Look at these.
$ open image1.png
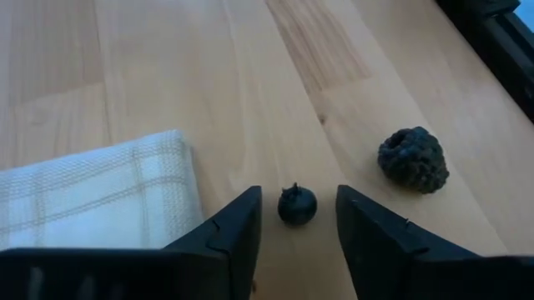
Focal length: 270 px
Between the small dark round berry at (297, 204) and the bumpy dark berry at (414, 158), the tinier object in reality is the small dark round berry.
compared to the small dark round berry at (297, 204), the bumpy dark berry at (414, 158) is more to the right in this shot.
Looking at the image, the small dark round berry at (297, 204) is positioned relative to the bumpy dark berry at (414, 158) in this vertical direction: down.
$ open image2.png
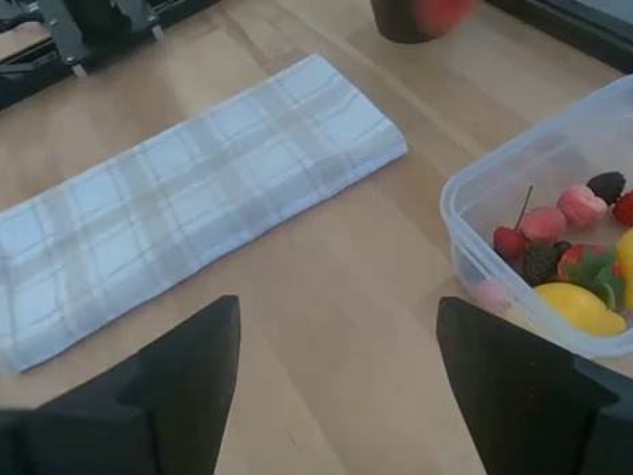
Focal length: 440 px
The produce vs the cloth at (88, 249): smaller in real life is the produce.
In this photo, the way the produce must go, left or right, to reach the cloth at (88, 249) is left.
